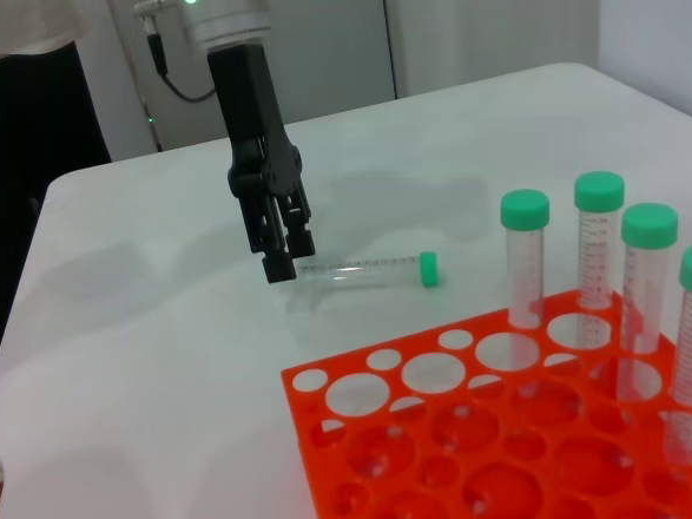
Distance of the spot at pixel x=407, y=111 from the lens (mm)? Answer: Roughly 810 millimeters.
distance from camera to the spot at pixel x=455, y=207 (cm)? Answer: 60.7 centimeters.
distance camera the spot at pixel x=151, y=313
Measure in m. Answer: 0.528 meters or so.
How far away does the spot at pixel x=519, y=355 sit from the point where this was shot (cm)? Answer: It's roughly 36.1 centimeters from the lens.
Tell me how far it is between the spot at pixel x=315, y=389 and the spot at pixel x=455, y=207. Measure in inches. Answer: That's roughly 11.4 inches.
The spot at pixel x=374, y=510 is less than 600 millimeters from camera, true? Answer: Yes
